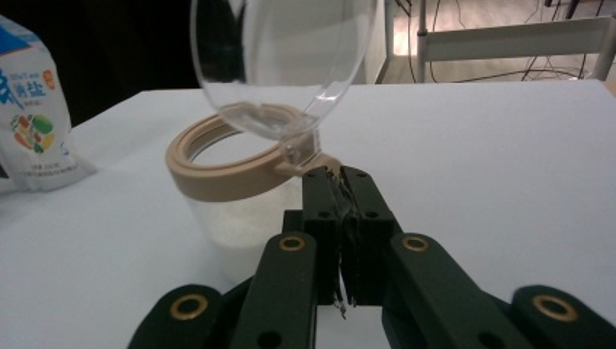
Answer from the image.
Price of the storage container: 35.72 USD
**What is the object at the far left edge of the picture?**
It is a white and blue plastic pouch with printed writing and a colourful picture on it.

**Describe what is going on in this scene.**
A dark robotic gripper is held over a white table, close to a clear container whose see-through lid is open. A printed pouch stands off to one side, and cables lie on the floor in the background.

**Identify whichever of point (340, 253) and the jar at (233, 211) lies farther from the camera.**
the jar at (233, 211)

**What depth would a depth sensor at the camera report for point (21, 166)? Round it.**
roughly 13 in

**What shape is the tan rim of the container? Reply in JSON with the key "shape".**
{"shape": "round"}

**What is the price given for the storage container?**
The storage container is priced at 35.72 USD.

